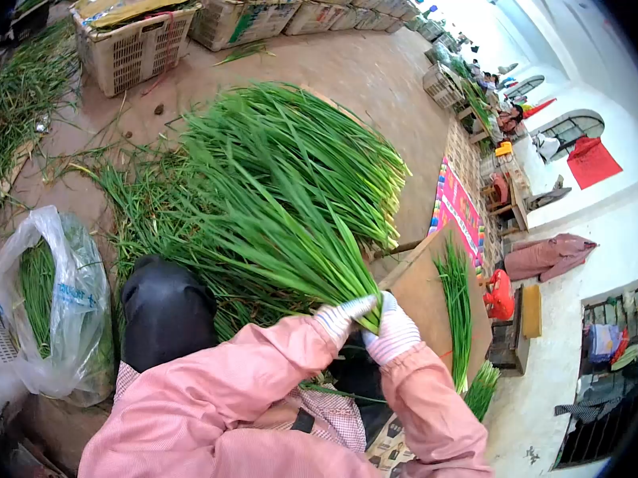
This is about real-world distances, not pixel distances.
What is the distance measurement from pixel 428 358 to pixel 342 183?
38.2cm

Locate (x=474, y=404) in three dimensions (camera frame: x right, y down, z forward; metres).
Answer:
(1.124, 1.160, 1.175)

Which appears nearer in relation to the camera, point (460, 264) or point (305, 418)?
point (305, 418)

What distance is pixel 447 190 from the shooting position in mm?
1710

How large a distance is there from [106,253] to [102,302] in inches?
7.58

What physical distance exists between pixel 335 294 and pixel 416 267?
351 millimetres

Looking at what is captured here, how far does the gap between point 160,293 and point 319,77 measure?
1460mm

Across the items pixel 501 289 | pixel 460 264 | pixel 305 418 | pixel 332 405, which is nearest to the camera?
pixel 305 418

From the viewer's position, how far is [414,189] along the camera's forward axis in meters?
1.450

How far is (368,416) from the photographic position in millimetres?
410

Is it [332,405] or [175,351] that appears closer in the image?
[175,351]

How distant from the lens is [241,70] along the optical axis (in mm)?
960

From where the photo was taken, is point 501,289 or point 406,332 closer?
point 406,332

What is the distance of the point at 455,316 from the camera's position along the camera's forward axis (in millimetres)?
654

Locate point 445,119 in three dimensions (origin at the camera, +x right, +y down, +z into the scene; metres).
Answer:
(1.500, -1.390, 2.353)

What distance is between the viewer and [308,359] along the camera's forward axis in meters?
0.291

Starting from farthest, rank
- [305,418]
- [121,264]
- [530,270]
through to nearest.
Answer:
[530,270], [121,264], [305,418]

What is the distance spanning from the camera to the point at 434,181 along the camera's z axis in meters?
1.579

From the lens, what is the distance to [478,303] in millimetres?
783

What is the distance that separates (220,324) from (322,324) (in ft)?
0.923

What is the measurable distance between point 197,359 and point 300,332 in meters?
0.140

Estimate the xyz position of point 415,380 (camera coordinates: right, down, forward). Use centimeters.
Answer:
(14.1, 20.1, 29.0)

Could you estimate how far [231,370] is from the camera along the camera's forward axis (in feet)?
0.827
